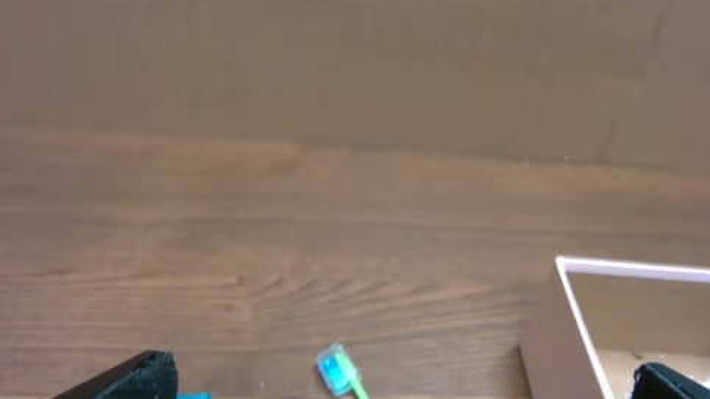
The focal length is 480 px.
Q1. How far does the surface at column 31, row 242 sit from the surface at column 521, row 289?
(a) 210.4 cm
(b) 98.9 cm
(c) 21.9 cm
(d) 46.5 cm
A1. (d)

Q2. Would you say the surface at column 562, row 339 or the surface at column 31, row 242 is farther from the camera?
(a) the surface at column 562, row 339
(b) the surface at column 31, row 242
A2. (b)

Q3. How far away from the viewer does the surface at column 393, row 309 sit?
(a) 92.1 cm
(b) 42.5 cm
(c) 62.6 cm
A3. (b)

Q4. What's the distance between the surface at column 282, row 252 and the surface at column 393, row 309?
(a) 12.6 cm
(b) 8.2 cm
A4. (a)

